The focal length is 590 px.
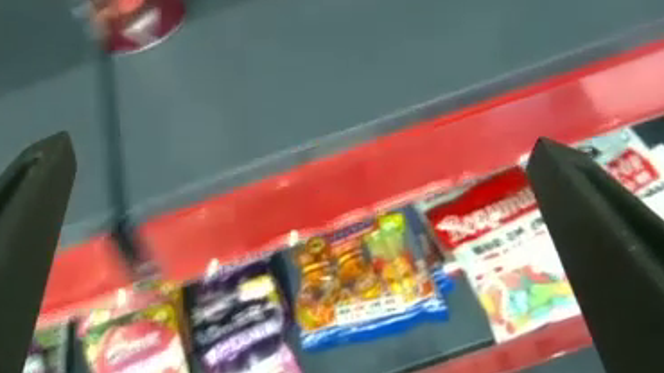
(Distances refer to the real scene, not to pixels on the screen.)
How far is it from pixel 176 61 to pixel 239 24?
0.047 m

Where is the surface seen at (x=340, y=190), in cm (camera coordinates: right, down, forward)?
(0.3, 0.2, 30.0)

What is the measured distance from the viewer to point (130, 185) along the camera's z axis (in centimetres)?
30.5

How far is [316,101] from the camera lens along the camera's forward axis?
1.038 ft

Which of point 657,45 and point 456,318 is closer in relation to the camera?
point 657,45

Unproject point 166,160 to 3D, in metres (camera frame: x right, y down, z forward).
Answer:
(-0.091, -0.014, 0.311)

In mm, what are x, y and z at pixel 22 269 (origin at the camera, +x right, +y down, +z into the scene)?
(-51, 14, 91)

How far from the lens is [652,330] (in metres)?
0.092

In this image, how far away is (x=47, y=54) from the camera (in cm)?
38.4

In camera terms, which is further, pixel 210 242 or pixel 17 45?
pixel 17 45

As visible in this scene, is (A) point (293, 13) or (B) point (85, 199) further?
(A) point (293, 13)

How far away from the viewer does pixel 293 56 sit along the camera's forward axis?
340 mm

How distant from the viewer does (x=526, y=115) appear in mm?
298

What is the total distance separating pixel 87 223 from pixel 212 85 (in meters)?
0.107

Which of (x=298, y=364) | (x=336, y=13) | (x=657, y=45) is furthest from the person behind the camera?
(x=298, y=364)

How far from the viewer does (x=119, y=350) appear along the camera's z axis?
25.56 inches

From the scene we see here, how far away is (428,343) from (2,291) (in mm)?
597

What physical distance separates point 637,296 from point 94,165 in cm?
28.9

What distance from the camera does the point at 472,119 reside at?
296mm

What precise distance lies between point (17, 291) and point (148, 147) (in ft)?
0.782

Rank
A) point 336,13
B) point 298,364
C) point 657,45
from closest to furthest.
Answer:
point 657,45, point 336,13, point 298,364

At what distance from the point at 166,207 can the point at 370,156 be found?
0.107 meters

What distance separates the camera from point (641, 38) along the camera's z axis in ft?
0.990
